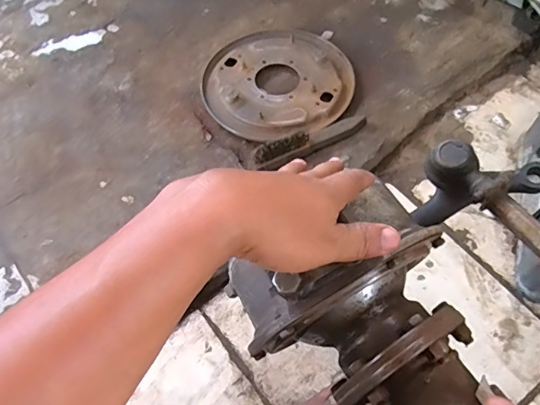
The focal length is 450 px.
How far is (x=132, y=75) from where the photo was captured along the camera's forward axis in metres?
0.93

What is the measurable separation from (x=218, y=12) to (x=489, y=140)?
2.042 ft

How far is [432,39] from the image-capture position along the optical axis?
0.94 metres

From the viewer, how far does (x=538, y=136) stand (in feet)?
2.51

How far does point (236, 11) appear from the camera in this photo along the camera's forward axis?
39.27 inches

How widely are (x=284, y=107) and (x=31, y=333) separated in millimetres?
707

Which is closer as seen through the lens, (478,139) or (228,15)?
(478,139)

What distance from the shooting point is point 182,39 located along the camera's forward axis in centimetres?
97.2

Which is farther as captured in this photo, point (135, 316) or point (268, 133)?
point (268, 133)

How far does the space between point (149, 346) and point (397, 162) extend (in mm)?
686

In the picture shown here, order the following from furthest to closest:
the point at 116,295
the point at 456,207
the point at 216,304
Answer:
1. the point at 216,304
2. the point at 456,207
3. the point at 116,295

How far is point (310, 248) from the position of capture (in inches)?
10.24

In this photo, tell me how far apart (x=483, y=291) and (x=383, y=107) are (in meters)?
0.37

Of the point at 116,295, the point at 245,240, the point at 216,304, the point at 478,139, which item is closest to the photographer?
the point at 116,295

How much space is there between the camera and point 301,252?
25.8cm

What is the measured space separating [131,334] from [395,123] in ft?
2.38

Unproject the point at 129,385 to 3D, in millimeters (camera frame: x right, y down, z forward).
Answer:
(-69, 89, 222)

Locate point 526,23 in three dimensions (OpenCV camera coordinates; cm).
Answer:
(52.8, -36.9, 92.7)

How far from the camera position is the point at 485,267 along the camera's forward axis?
72.9cm

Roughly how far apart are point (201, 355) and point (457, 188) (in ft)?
1.44

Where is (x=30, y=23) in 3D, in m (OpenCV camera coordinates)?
(-0.518, -0.387, 0.989)

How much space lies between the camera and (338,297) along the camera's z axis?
33.6cm

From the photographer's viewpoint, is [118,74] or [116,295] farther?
[118,74]
